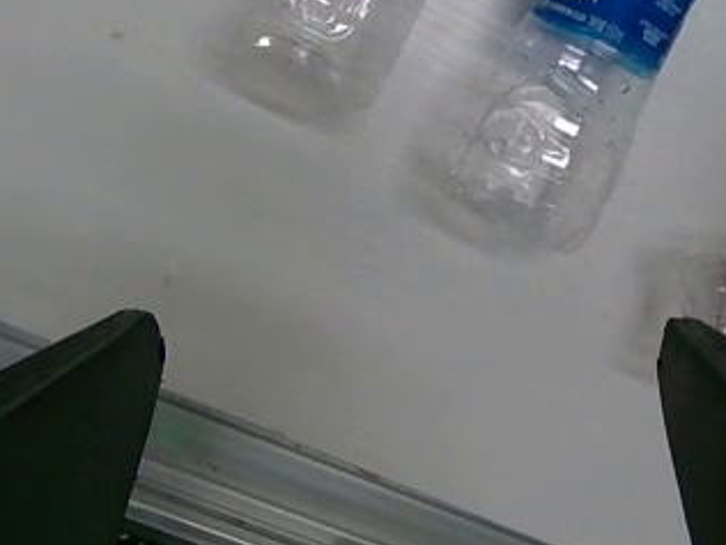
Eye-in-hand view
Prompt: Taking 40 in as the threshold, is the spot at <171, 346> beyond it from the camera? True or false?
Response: false

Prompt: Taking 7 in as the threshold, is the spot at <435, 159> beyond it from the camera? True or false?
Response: true

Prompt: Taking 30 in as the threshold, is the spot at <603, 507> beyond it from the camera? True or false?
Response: false

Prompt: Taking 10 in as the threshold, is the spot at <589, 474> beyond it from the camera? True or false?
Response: true

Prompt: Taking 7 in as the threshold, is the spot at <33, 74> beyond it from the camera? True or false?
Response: true

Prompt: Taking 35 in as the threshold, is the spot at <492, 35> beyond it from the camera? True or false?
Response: false

